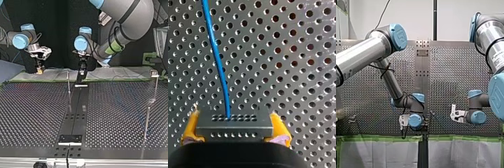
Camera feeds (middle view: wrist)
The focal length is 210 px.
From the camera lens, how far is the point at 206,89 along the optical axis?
321 mm

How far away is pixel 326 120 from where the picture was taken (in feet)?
1.011

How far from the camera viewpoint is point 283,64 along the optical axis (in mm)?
291

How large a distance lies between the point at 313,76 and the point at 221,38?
13.6cm

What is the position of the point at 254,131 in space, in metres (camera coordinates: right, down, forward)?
(0.001, 0.025, 0.111)

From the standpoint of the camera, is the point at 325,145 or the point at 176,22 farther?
the point at 325,145

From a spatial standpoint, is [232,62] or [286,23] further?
[232,62]

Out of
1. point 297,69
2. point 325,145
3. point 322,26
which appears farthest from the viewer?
point 325,145

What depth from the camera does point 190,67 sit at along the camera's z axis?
31.4 centimetres

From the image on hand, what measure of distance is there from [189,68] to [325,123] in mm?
214

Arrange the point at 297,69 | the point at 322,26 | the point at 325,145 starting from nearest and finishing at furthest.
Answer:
the point at 322,26 < the point at 297,69 < the point at 325,145

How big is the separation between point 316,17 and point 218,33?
12.7 centimetres

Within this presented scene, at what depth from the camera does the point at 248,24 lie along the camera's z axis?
28.1 centimetres

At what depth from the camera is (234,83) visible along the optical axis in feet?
1.018

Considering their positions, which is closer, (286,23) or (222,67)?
(286,23)

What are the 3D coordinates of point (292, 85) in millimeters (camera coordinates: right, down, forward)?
(55, 3, 299)

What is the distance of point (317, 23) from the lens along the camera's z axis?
0.270 metres

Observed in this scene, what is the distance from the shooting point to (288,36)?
0.278 meters

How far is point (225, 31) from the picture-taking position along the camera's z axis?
0.288 m

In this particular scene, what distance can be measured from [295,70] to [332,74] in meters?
0.045

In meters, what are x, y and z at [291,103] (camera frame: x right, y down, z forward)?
(0.056, 0.028, 0.307)

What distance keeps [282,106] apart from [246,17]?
13.6cm

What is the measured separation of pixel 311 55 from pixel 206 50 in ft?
0.473
